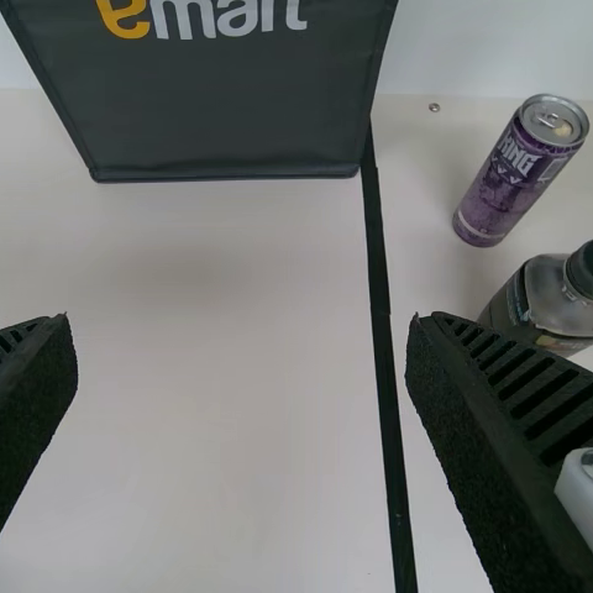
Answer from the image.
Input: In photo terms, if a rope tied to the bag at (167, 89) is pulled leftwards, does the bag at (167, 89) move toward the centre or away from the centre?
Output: away from the centre
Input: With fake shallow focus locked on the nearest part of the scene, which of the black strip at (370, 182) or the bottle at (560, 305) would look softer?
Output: the black strip
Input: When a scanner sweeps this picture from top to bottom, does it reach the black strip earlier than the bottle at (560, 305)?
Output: yes
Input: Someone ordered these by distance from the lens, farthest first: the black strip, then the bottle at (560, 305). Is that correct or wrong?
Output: correct
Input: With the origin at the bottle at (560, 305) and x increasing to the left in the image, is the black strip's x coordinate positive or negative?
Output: positive
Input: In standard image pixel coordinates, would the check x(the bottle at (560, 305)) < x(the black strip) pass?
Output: no
